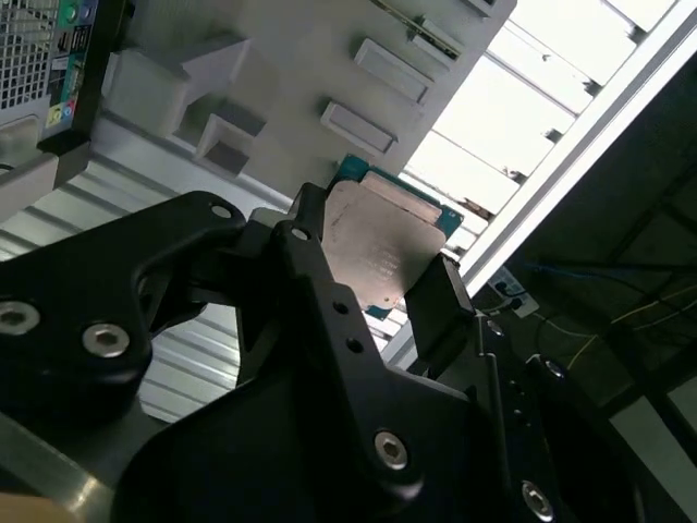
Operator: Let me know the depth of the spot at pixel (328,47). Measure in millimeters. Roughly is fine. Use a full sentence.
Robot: Relative to the camera, the spot at pixel (328,47) sits at a depth of 295 mm.
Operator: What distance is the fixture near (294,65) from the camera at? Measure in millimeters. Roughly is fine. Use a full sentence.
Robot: Looking through the camera, the fixture near (294,65) is about 302 mm away.
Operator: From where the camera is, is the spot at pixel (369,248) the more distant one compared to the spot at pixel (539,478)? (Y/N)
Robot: Y.
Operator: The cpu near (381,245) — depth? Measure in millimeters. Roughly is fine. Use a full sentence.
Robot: In camera coordinates, the cpu near (381,245) has a depth of 150 mm.
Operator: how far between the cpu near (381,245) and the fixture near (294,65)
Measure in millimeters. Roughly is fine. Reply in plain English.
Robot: Straight-line distance, the cpu near (381,245) to the fixture near (294,65): 207 mm.
